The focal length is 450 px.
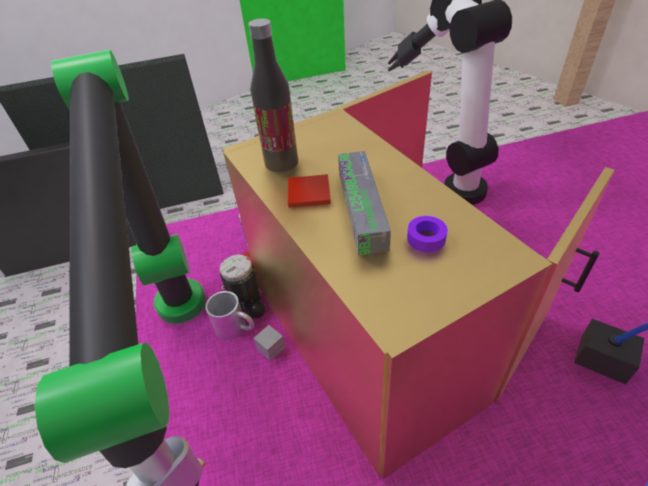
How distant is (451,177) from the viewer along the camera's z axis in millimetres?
1302

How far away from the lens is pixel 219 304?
100.6 centimetres

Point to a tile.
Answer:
(308, 190)

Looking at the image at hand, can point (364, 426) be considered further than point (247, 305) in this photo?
No

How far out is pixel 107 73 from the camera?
29.99 inches

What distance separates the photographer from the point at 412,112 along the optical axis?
1031 millimetres

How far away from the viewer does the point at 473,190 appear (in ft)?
4.11

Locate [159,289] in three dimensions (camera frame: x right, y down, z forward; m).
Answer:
(-0.366, 0.103, 0.993)

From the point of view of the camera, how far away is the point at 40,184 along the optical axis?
193.8 centimetres

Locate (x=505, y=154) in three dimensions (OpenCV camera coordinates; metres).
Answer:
(0.577, -0.283, 1.427)

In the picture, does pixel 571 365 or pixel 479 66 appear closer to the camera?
pixel 571 365

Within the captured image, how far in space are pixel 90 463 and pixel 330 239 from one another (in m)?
1.43

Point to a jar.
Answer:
[240,279]

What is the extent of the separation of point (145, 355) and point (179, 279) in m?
0.55

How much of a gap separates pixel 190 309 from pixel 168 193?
1.59 metres

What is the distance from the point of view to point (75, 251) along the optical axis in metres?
0.53

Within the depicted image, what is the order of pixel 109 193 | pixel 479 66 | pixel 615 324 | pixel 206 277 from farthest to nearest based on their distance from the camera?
pixel 206 277, pixel 479 66, pixel 615 324, pixel 109 193

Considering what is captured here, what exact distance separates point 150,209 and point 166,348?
0.32 meters

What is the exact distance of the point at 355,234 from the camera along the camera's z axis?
603 mm

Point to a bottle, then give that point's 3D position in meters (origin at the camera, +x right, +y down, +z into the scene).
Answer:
(271,102), at (-0.078, -0.211, 0.672)
